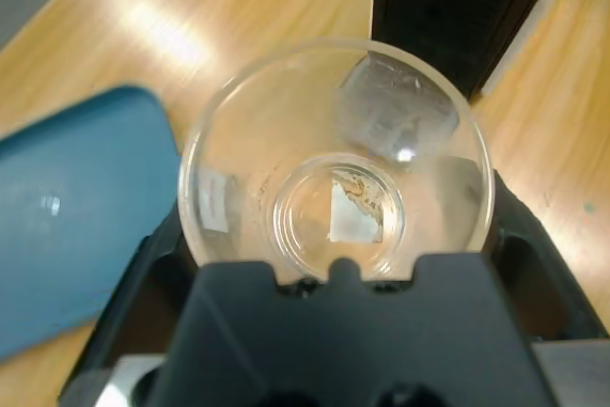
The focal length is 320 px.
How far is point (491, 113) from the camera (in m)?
0.255
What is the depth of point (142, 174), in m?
0.254
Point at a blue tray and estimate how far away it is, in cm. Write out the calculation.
Pixel: (84, 178)
Opposite edges: (85, 100), (85, 321)
Apparent span = 321 - 100 = 221 px
True span ≈ 17.7 cm
Distance from the camera = focal length × true span / apparent span = 320 × 17.7 / 221 = 25.6 cm
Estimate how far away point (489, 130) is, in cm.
25.2
